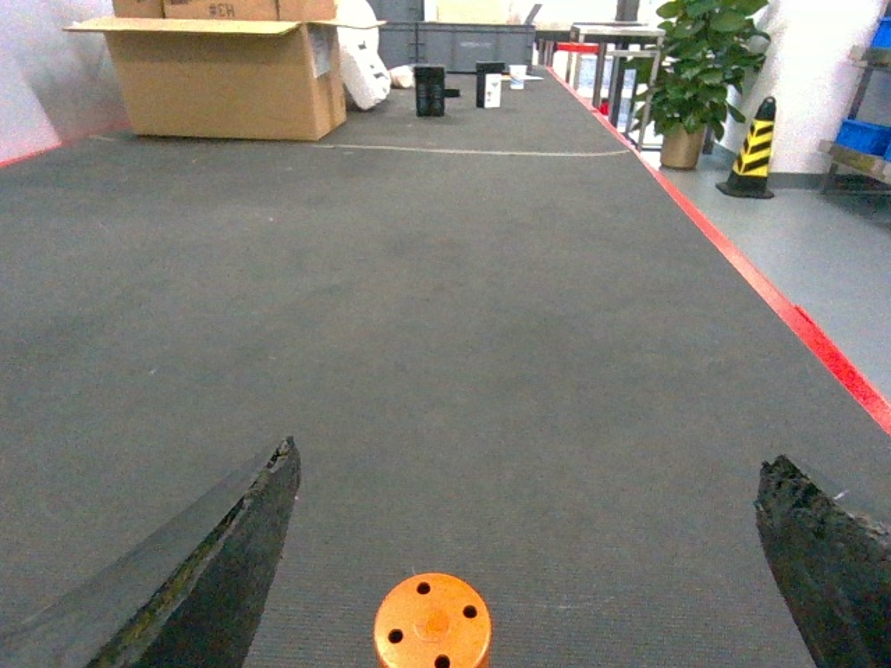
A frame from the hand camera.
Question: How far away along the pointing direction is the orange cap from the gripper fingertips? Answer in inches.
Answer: That'd be 2 in.

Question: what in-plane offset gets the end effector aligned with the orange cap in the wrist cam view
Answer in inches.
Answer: Needs 1 in left and 5 in down to point at the orange cap.

